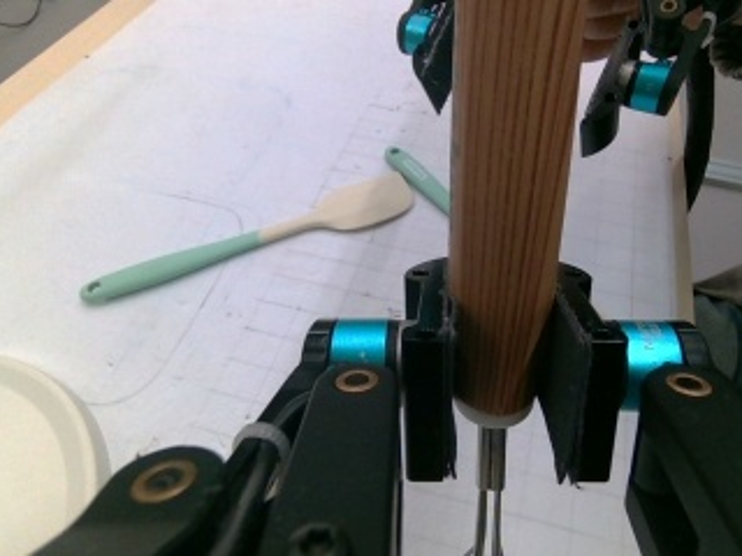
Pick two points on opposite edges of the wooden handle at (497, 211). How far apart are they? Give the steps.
Actual size ≈ 1.8 cm
Endpoints: (452, 210), (561, 213)
Size in pixels = √((561 - 452)² + (213 - 210)²) = 109 px
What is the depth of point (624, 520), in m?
0.23
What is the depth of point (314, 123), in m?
0.39
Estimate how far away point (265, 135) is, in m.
0.38
